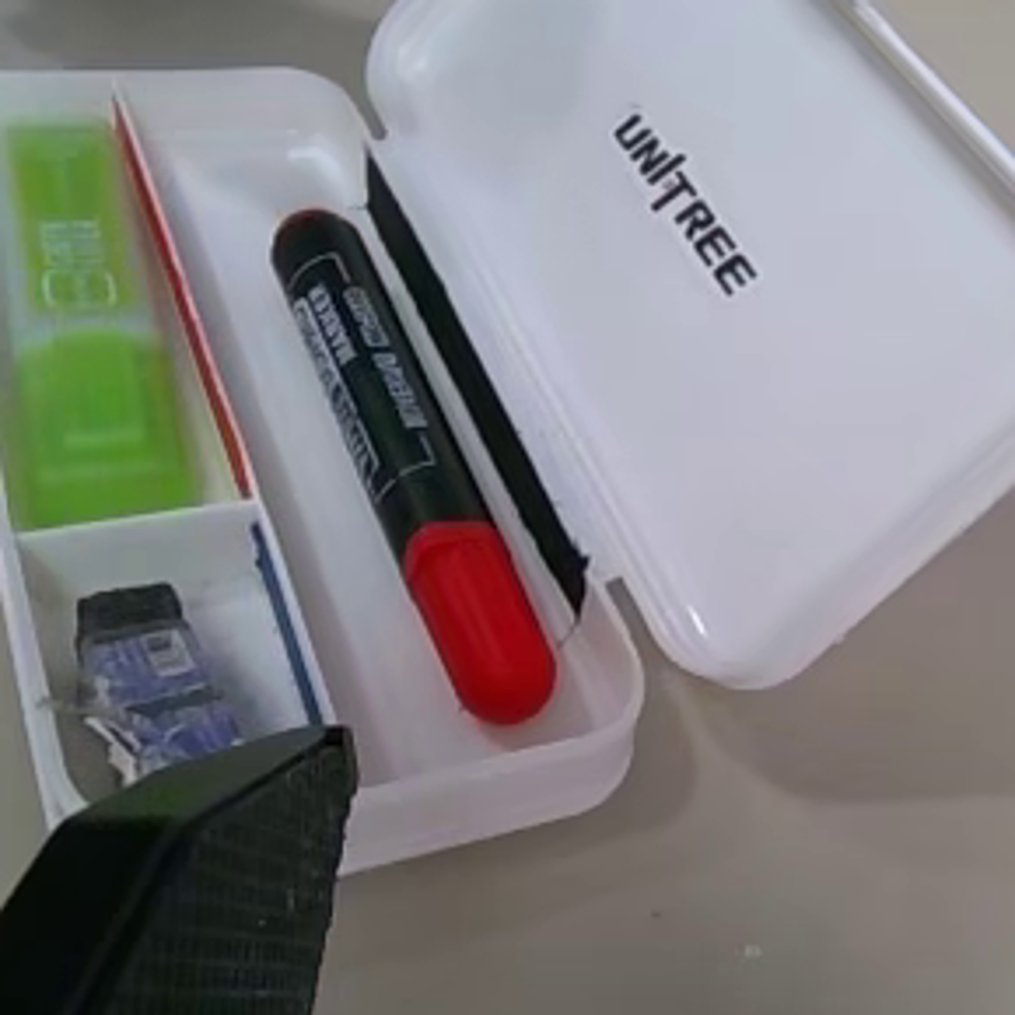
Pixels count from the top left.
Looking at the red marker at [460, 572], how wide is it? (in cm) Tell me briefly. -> Close to 1.8 cm.
